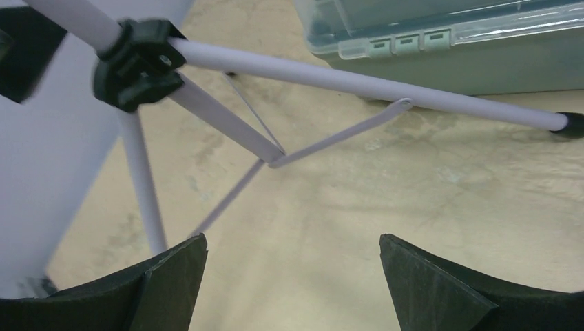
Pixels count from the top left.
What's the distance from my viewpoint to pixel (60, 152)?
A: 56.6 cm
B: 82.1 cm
A: 56.6 cm
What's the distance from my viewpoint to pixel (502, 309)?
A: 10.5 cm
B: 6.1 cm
B: 6.1 cm
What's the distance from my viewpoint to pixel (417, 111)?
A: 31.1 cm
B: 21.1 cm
A: 31.1 cm
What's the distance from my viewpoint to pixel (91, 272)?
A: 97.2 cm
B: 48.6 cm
B: 48.6 cm
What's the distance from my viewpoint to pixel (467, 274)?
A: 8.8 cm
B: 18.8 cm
A: 8.8 cm
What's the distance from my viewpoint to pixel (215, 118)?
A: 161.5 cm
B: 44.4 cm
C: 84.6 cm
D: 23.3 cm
D: 23.3 cm
